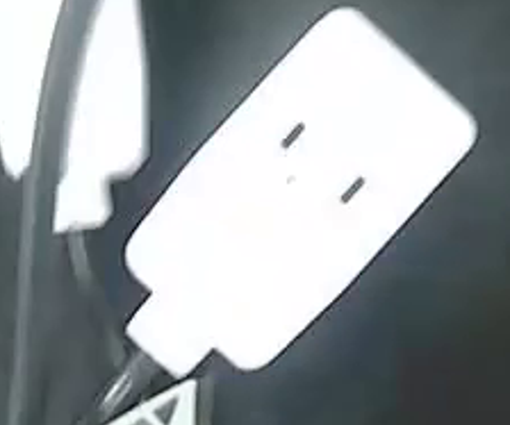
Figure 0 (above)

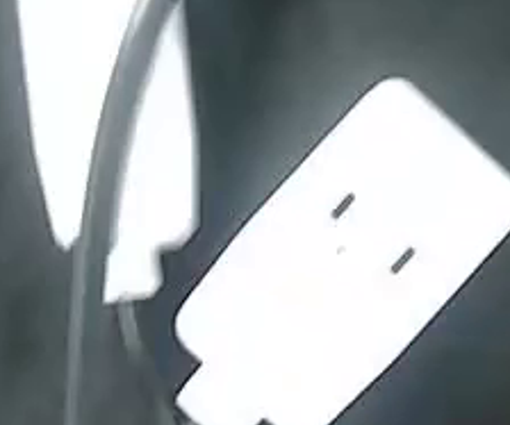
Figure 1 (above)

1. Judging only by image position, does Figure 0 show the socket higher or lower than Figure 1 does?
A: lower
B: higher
B
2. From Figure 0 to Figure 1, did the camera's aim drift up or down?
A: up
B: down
A
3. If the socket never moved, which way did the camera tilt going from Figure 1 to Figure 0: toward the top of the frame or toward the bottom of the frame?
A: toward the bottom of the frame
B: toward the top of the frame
A
